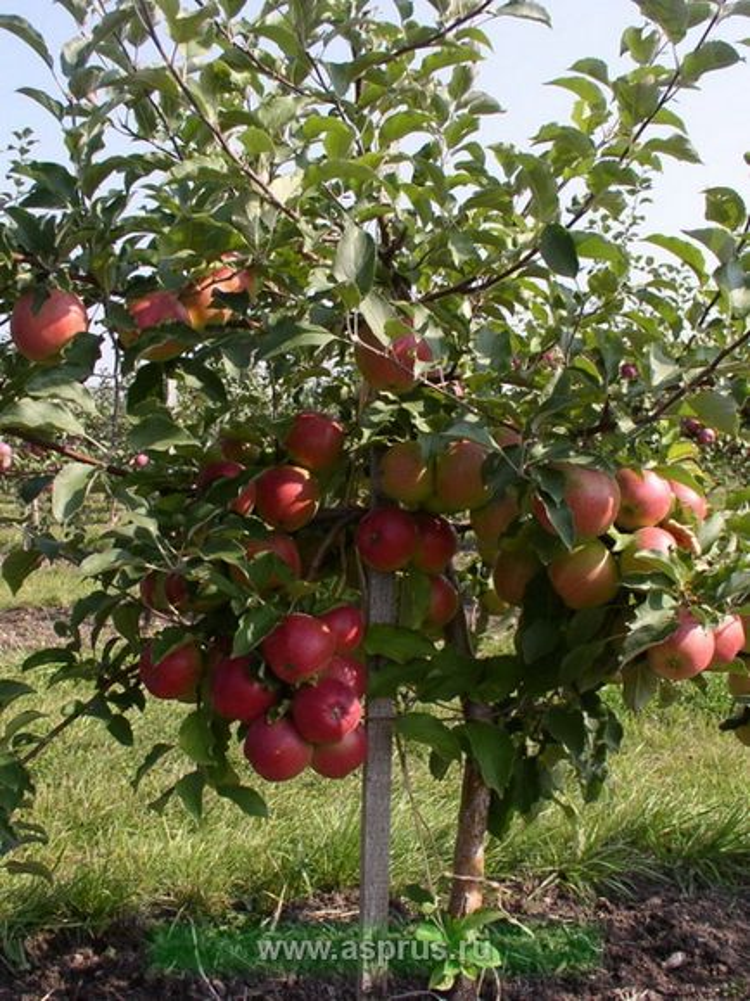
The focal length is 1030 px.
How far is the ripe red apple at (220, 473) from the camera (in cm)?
122.8
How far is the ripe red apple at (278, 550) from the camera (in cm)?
119.9
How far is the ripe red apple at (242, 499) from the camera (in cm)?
120.6
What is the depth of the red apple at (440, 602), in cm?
138.6
